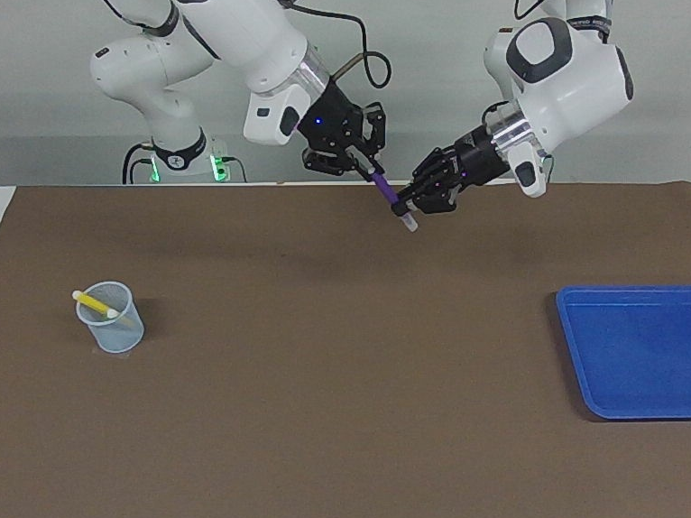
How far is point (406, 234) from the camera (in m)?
1.164
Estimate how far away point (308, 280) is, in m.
1.091
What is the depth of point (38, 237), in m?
1.136
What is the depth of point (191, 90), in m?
1.744
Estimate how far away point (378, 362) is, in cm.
98.8
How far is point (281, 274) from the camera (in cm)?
109.7
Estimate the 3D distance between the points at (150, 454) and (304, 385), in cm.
26.9
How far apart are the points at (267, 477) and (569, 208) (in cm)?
84.0
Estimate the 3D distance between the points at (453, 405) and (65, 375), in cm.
67.4
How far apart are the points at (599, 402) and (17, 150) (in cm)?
195.4
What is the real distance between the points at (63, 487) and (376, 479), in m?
0.483
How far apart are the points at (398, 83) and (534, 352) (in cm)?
109.2
